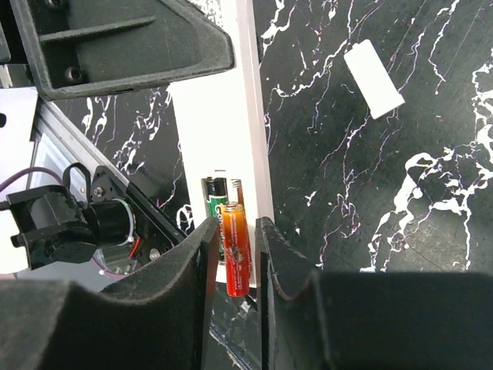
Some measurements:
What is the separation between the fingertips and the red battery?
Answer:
Around 0.004 m
